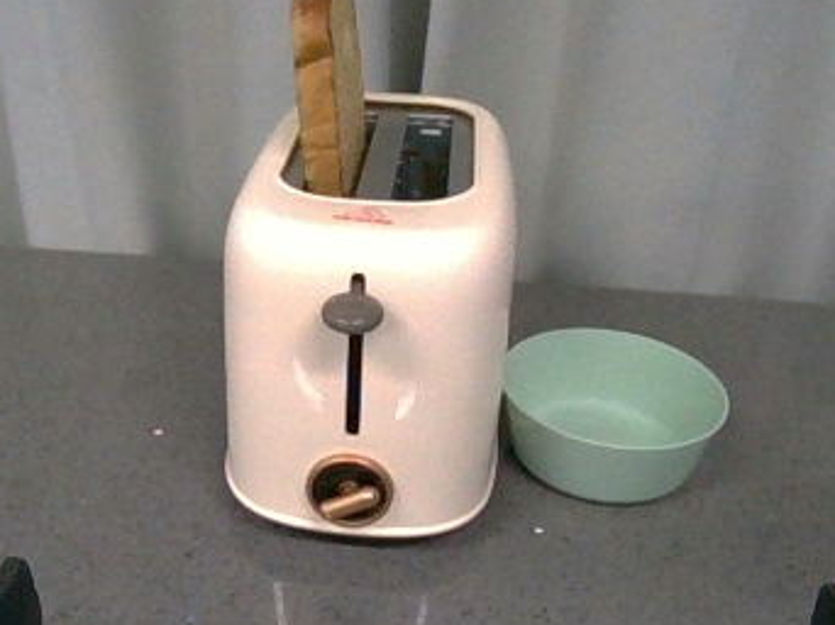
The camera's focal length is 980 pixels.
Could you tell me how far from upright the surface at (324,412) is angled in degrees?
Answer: 2°
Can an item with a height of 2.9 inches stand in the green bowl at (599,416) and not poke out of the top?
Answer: No
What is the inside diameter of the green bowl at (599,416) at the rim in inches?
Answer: 4.8 inches
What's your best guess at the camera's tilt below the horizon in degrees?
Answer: 26°
